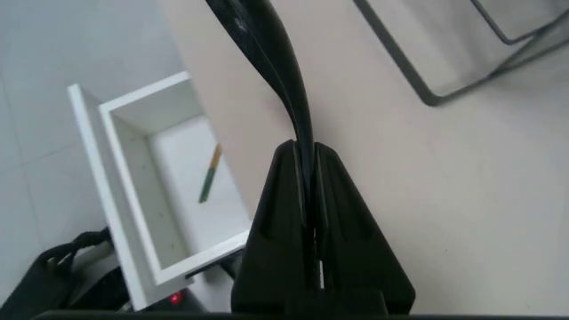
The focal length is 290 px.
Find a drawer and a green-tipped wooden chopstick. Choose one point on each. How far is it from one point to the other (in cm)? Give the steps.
Drawer: at (147, 132), depth ~ 63.4 cm
Green-tipped wooden chopstick: at (204, 196), depth ~ 62.6 cm
Gap in the image plane ~ 18.8 cm
Depth gap = 63.4 - 62.6 = 0.8 cm
Distance = sqrt(gap in the image plane**2 + depth gap**2) = sqrt(18.8**2 + 0.8**2) = 18.8 cm
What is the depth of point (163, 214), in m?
0.569
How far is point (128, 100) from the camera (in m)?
0.530
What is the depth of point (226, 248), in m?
0.462
